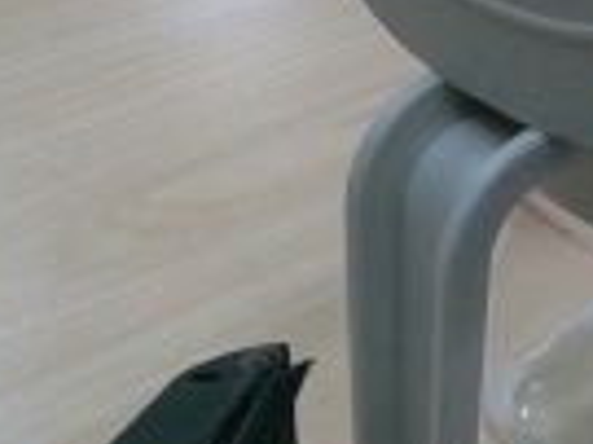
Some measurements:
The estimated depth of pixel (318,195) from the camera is 0.279 meters.
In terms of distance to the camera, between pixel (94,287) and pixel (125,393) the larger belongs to pixel (94,287).
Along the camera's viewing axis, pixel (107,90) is 0.347 meters out.
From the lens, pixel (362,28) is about 0.373 meters away.
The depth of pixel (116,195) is 0.289 meters.
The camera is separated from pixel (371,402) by 0.139 meters.
